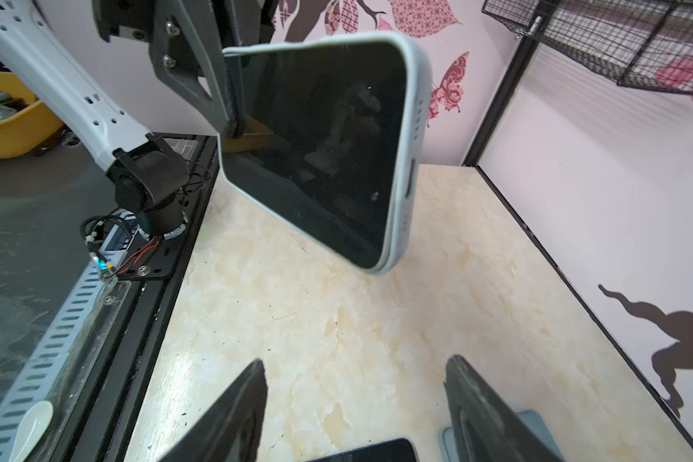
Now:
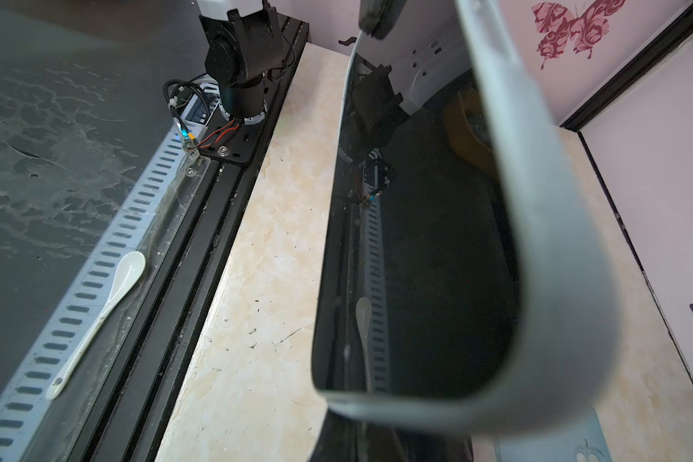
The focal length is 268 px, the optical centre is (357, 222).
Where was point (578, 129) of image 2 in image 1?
[475, 164]
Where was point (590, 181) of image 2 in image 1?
[493, 204]
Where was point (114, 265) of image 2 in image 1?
[16, 425]
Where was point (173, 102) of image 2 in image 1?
[91, 238]
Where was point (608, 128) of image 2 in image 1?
[495, 160]
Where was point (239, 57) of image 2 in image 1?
[142, 187]
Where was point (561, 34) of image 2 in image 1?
[430, 100]
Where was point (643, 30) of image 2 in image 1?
[488, 86]
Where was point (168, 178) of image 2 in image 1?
[84, 313]
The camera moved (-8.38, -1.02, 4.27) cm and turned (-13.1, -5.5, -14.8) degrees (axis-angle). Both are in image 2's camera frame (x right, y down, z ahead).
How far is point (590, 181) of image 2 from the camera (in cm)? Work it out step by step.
Match in image 1: (493, 204)
Lens distortion: small
With the camera's turn undone = (493, 204) rotated by (13.1, 5.5, 14.8) degrees = (540, 181)
Shift in x = 540 - 590 = -50 px
Pixels from centre = 540 - 357 = 183 px
Depth = (focal length × move right - pixels from centre × move ahead) / shift = (268 × (-8.38) - 183 × 4.27) / (-50) = (-2245.84 - 781.41) / (-50) = -3027.25 / (-50) = 60.5 cm
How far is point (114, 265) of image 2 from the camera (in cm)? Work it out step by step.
Match in image 1: (16, 425)
Lens distortion: small, but non-square pixels can throw off triangulation
Depth by eye ≈ 28.9 cm
